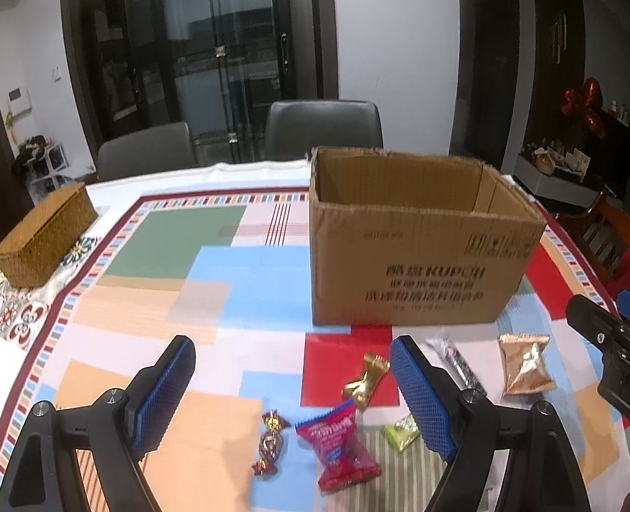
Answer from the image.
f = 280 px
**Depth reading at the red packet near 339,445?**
About 7.3 in.

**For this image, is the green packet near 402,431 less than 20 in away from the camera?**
Yep.

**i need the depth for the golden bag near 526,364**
About 8.8 in.

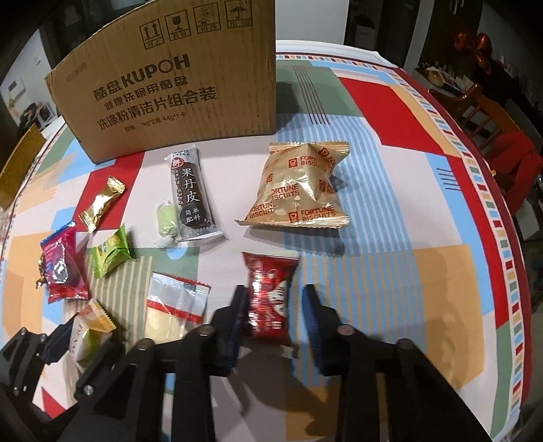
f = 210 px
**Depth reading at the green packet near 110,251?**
About 4.9 in.

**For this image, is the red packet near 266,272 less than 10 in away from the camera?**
Yep.

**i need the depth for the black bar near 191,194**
About 5.6 in.

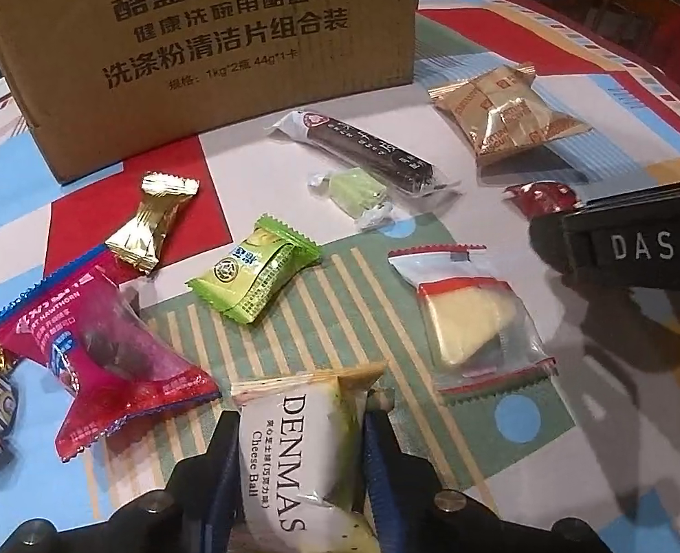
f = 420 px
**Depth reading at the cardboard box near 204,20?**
About 7.0 in.

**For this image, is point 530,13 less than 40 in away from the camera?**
Yep.

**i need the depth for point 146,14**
About 6.4 in.

